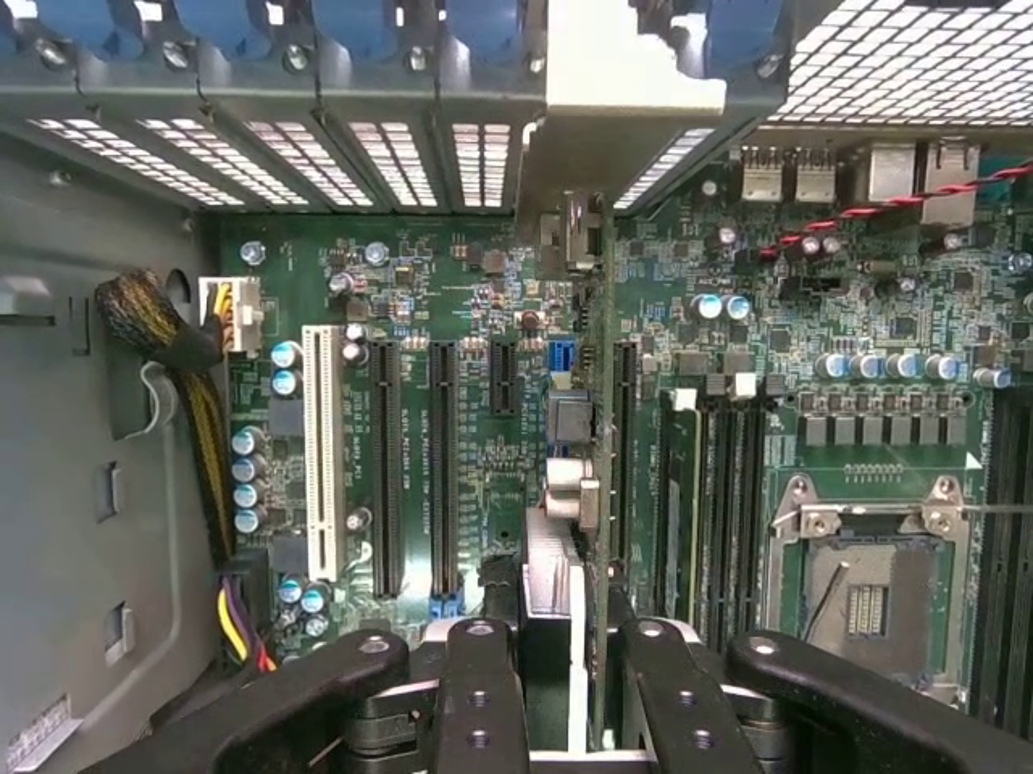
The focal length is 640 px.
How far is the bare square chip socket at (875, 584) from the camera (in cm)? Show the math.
Real size ≈ 7.7 cm
Edges: (767, 579), (964, 589)
Apparent size = √((964 − 767)² + (589 − 579)²) = 197 px
Depth = focal length × real size / apparent size = 640 × 7.7 / 197 = 25.0 cm
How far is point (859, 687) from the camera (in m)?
0.090
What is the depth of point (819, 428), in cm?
22.3
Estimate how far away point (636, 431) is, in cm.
22.6
